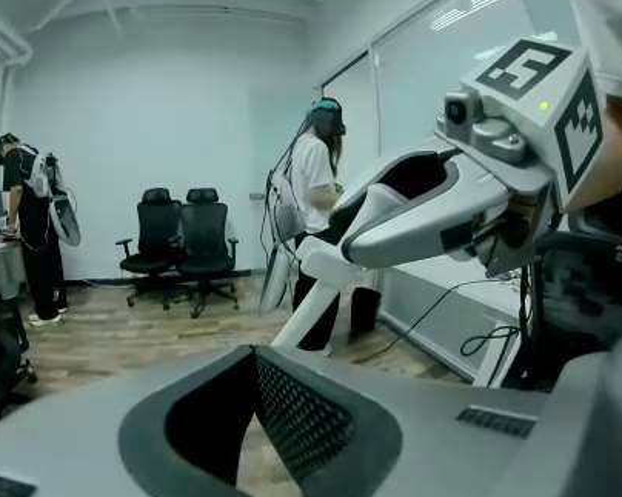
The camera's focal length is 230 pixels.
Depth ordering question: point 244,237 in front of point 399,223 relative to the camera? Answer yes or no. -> no
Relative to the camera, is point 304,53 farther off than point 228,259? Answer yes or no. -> yes
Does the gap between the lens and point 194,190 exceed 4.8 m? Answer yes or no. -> no
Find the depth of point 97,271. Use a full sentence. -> The distance between the camera and point 97,271 comes out to 1.96 m.
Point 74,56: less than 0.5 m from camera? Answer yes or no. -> no
